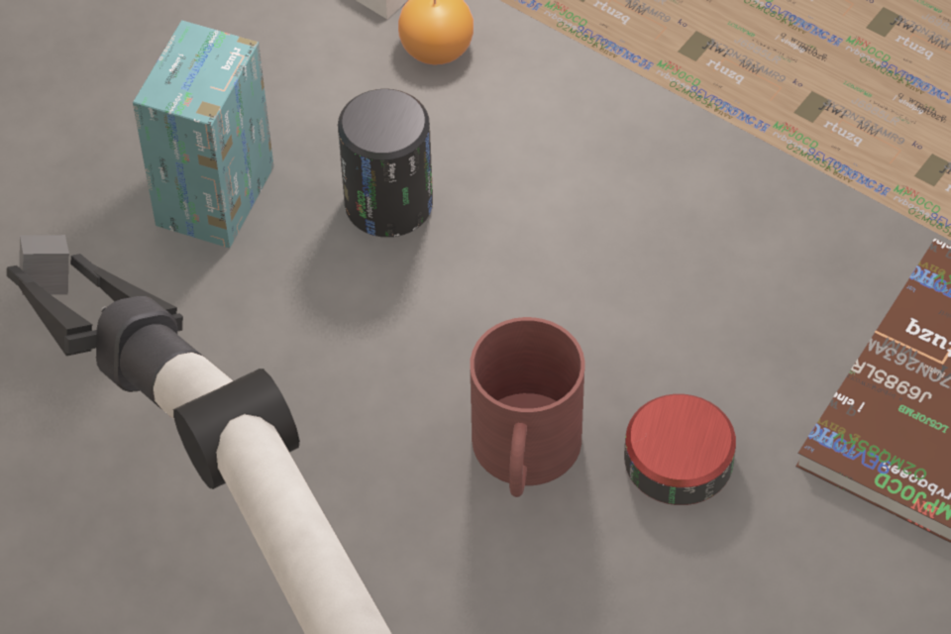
Input: Judging true size rather than image size, which is larger, the box at (204, 133) or the can at (385, 162)?
Output: The box is bigger.
Input: How wide is the cube at (46, 262), for grasping purposes?
Output: I'd say 0.1 feet.
Input: Looking at this picture, how long is the mug?
Output: I'd guess 0.4 feet.
Input: With the gripper opened to 0.6 feet, will the mug fit between the fingers?
Output: yes
